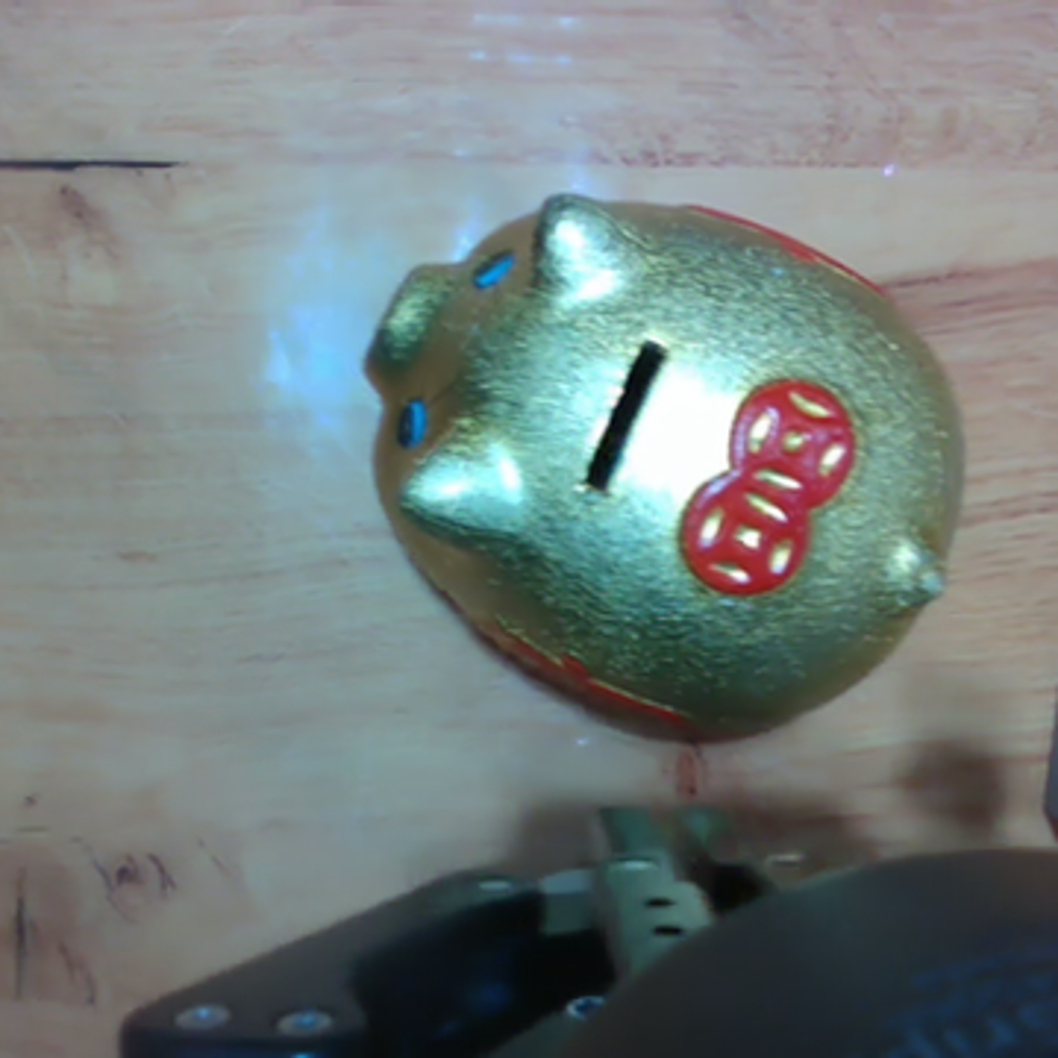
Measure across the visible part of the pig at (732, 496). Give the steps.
True size ~ 15.3 cm
Edges: (393, 302), (923, 605)
Size in the image = sqrt((923 - 393)**2 + (605 - 302)**2) = 610 px
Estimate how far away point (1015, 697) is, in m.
0.415
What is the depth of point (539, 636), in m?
0.331
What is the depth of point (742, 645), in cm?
31.1
